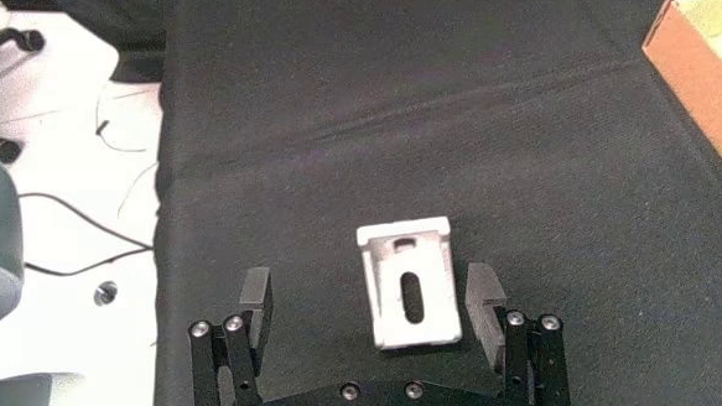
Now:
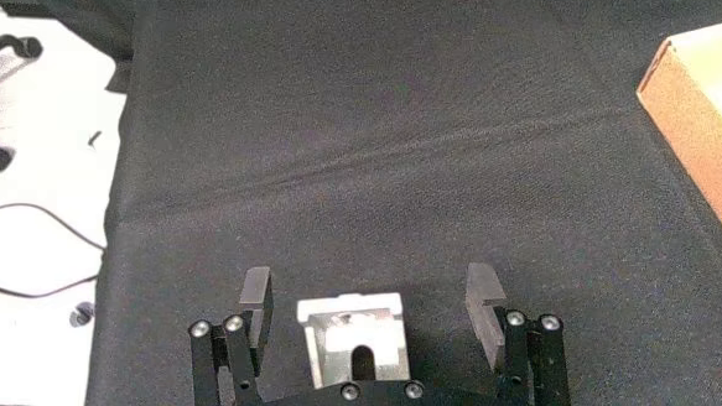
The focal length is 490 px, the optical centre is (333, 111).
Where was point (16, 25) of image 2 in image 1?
[17, 18]
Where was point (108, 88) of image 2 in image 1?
[113, 78]
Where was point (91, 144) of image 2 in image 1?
[99, 133]
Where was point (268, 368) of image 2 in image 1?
[323, 297]
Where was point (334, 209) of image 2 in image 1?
[373, 160]
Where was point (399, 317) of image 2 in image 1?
[446, 239]
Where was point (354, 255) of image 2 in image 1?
[394, 198]
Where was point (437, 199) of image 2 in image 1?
[466, 147]
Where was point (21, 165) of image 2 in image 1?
[32, 156]
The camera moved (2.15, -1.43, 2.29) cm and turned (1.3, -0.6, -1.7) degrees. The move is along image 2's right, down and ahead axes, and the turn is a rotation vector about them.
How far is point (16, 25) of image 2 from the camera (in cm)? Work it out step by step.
Match in image 1: (17, 18)
Lens distortion: small
Without the rotation = (17, 18) rotated by (-1.3, 0.6, 1.7) degrees = (28, 21)
Parallax in x = 28 − 16 = 12 px
Pixels from centre = 28 − 333 = -305 px
Depth = (focal length × move right − pixels from centre × move ahead) / parallax = (490 × 2.15 − (-305) × 2.29) / 12 = (1053.5 − (-698.45)) / 12 = 1751.95 / 12 = 146.0 cm
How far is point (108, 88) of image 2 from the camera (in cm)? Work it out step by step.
Match in image 1: (113, 78)
Lens distortion: small
Without the rotation = (113, 78) rotated by (-1.3, 0.6, 1.7) degrees = (120, 83)
Parallax in x = 120 − 108 = 12 px
Pixels from centre = 120 − 333 = -213 px
Depth = (focal length × move right − pixels from centre × move ahead) / parallax = (490 × 2.15 − (-213) × 2.29) / 12 = (1053.5 − (-487.77)) / 12 = 1541.27 / 12 = 128.4 cm
